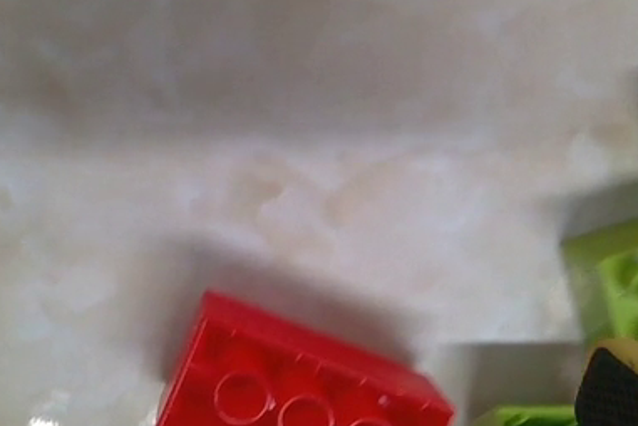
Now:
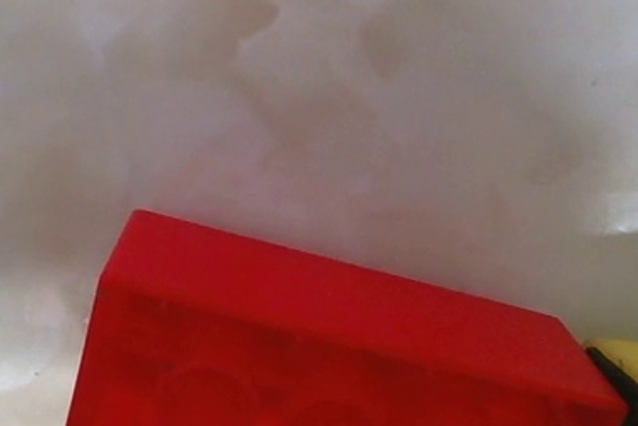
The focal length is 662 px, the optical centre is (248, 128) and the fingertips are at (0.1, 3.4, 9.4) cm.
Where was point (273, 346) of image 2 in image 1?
[276, 364]
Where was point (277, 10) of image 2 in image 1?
[281, 189]
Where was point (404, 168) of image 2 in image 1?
[345, 280]
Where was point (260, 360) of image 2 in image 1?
[268, 372]
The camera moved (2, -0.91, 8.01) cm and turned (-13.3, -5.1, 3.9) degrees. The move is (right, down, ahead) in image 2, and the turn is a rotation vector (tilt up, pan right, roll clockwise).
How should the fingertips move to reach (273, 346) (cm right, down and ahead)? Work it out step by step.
In image 1: (276, 364)
Lens distortion: small
Corrected for the turn = (276, 364) rotated by (13.3, 5.1, -3.9) degrees = (343, 198)
Disparity in y = 198 - 346 = -148 px
Pixels from centre = 198 - 128 = 70 px
Depth = (focal length * move down - pixels from centre * move ahead) / disparity = (662 * (-0.91) - 70 * 8.01) / (-148) = (-602.42 - 560.7) / (-148) = -1163.12 / (-148) = 7.9 cm
Right of the camera = (x - centre x) * depth / focal length = (273 - 248) * 7.9 / 662 = 0.3 cm
Down from the camera = (y - centre y) * depth / focal length = (346 - 128) * 7.9 / 662 = 2.6 cm
From the fingertips = (right, down, depth) - fingertips = (0.3, 2.6, 7.9) - (0.1, 3.4, 9.4) = (0.2, -0.8, -1.5) cm
If I closed now, would that point be between the fingertips? maybe
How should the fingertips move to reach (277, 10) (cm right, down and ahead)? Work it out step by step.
In image 1: (281, 189)
Lens distortion: small
Corrected for the turn = (281, 189) rotated by (13.3, 5.1, -3.9) degrees = (340, 30)
Disparity in x = 340 - 277 = 63 px
Pixels from centre = 340 - 248 = 92 px
Depth = (focal length * move right - pixels from centre * move ahead) / disparity = (662 * 2 - 92 * 8.01) / 63 = (1324 - 736.92) / 63 = 587.08 / 63 = 9.3 cm
Right of the camera = (x - centre x) * depth / focal length = (277 - 248) * 9.3 / 662 = 0.4 cm
Down from the camera = (y - centre y) * depth / focal length = (10 - 128) * 9.3 / 662 = -1.7 cm
From the fingertips = (right, down, depth) - fingertips = (0.4, -1.7, 9.3) - (0.1, 3.4, 9.4) = (0.3, -5.1, -0.1) cm
If I closed now, would that point be between the fingertips? no
